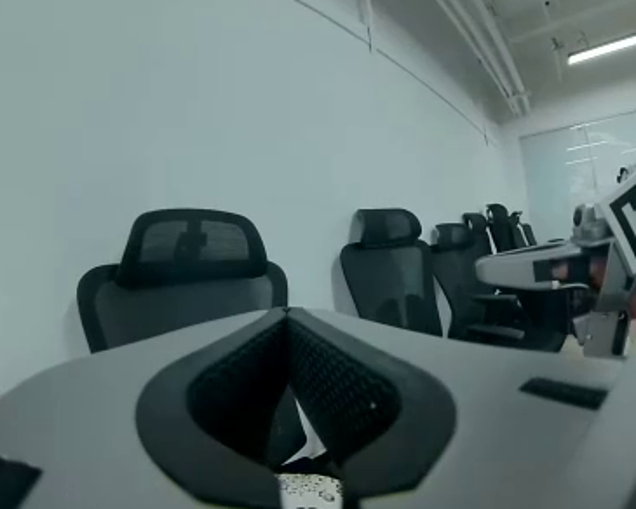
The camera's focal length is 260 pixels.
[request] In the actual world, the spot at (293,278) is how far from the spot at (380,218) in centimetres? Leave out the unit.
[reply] 47.0
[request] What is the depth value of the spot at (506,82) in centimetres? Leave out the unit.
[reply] 247.5
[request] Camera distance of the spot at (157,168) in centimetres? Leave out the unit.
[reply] 58.8
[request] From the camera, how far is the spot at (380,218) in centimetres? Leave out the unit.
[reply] 113.5
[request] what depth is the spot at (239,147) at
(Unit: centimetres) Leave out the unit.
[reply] 74.8
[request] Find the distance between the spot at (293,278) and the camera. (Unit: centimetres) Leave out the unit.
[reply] 92.9
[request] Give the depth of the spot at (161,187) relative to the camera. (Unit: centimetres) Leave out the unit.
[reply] 60.3
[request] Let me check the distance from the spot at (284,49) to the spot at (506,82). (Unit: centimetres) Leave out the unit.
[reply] 320.7
